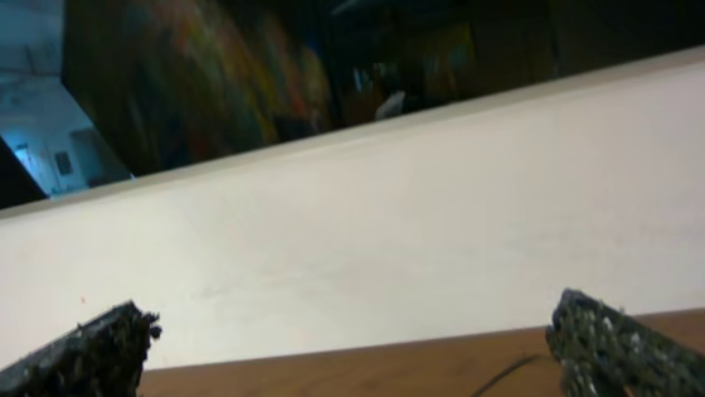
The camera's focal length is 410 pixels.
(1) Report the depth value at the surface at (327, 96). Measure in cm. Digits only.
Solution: 71.6
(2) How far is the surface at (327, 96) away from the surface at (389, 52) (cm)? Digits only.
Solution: 12.9
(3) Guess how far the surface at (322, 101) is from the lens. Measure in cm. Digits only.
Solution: 71.9
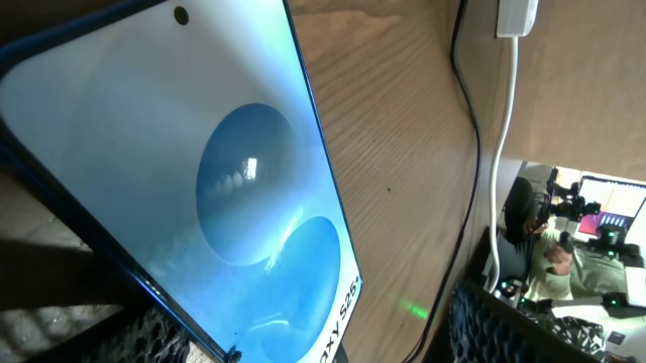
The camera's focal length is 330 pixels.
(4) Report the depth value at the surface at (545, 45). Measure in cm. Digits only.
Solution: 65.9
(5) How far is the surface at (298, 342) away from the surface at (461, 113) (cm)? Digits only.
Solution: 24.5
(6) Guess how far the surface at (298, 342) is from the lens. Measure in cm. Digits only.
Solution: 12.3
